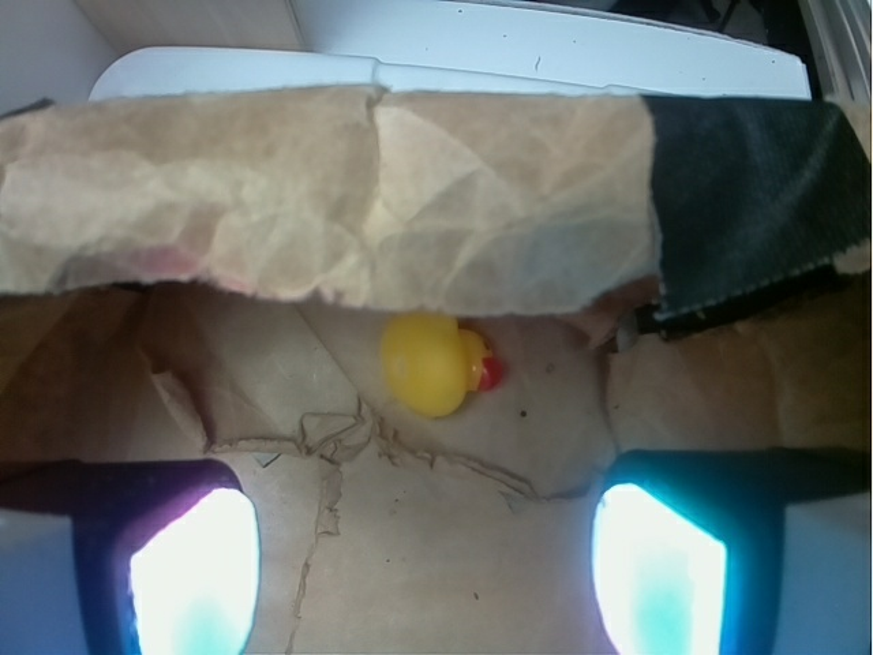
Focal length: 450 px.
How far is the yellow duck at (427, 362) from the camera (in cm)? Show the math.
Physical size ≈ 2.9 cm
Edges: (389, 385), (475, 334)
Size in the image = √((475 − 389)² + (385 − 334)²) = 100 px
Depth = focal length × physical size ÷ size in the image = 450 × 2.9 ÷ 100 = 13.1 cm
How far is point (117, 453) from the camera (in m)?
0.14
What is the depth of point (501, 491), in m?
0.14
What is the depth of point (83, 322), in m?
0.14
